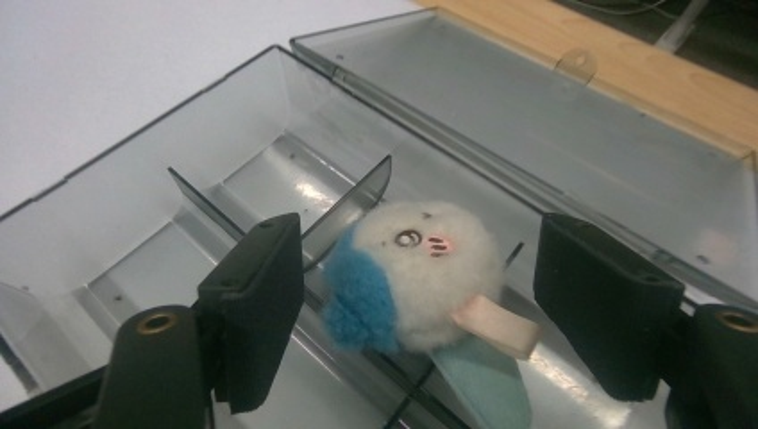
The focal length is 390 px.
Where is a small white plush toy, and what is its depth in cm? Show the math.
Pixel: (413, 261)
Edge pixels: (326, 277), (503, 277)
Apparent size = 503 − 326 = 177 px
Physical size ≈ 5.0 cm
Distance = focal length × physical size ÷ apparent size = 390 × 5.0 ÷ 177 = 11.0 cm
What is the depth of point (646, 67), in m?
0.25
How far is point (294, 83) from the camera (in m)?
0.16
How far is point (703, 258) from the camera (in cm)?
16.2
